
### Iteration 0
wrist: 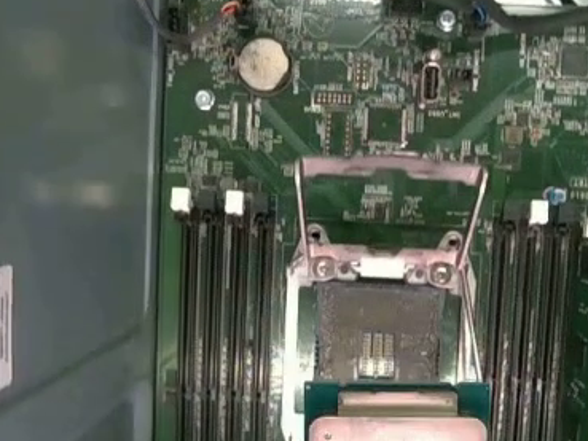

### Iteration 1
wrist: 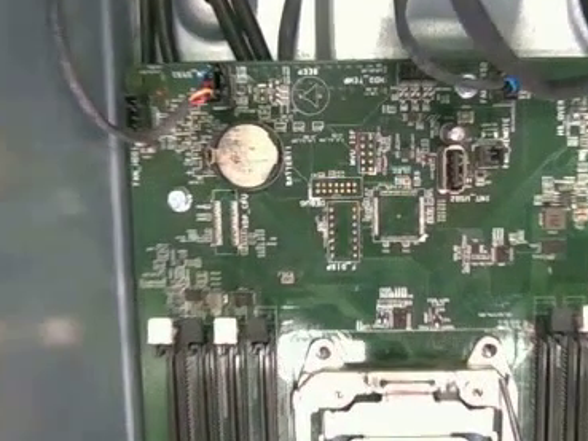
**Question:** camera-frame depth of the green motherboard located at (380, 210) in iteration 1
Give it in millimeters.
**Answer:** ~209mm

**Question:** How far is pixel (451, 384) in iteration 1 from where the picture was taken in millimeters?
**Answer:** ~206mm

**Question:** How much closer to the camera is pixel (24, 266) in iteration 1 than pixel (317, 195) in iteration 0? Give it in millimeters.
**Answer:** 101mm

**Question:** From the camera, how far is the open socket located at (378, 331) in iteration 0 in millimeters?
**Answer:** ~253mm

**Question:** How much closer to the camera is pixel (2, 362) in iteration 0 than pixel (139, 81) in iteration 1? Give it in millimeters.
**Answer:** 51mm

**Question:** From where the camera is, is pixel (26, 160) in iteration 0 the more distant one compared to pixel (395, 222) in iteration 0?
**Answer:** No

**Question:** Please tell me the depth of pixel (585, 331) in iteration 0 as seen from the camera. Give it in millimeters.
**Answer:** ~225mm

